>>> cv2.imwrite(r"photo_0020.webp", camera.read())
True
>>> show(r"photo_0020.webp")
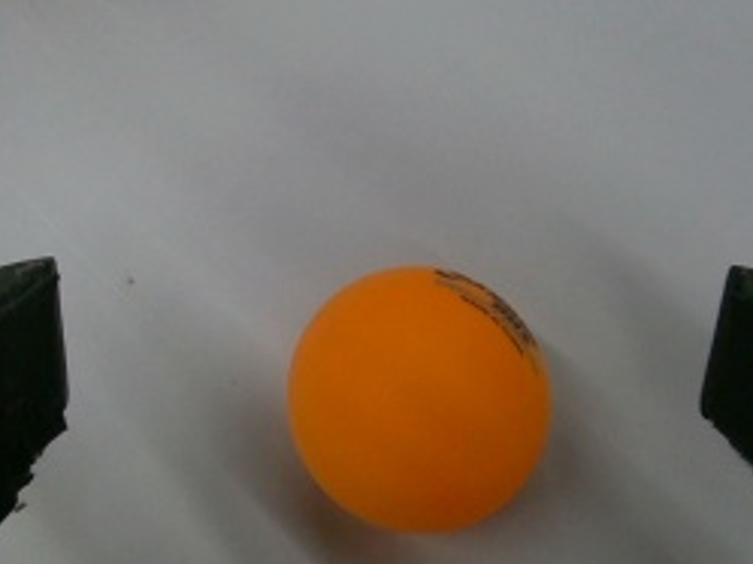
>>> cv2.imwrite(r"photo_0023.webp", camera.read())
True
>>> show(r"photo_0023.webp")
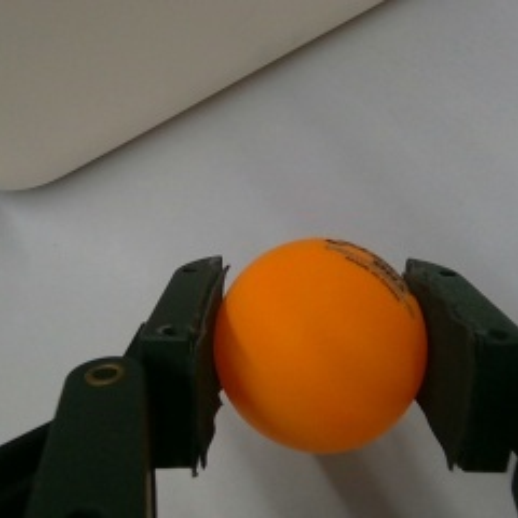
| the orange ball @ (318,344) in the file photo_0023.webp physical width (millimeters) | 32 |
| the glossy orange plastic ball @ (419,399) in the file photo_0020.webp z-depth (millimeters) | 89 |
